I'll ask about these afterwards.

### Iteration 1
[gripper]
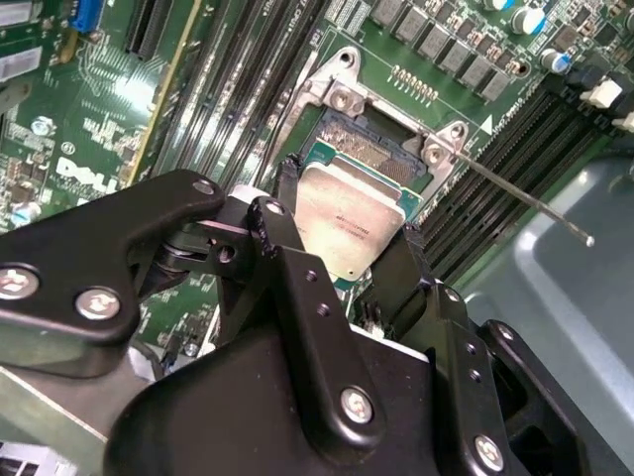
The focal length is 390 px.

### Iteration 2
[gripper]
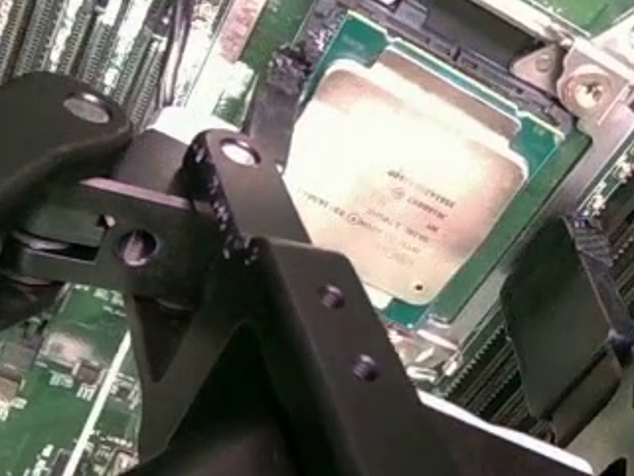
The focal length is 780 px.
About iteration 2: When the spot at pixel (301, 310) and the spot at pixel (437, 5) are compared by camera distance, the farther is the spot at pixel (437, 5).
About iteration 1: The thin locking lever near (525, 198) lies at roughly 12.6 cm from the camera.
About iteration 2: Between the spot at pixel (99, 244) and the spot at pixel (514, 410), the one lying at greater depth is the spot at pixel (514, 410).
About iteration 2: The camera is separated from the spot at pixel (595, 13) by 13.2 cm.
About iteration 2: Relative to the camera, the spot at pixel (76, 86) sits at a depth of 11.1 cm.
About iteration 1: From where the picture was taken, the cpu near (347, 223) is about 14.6 cm away.
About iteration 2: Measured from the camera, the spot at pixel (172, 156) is 11.7 cm away.
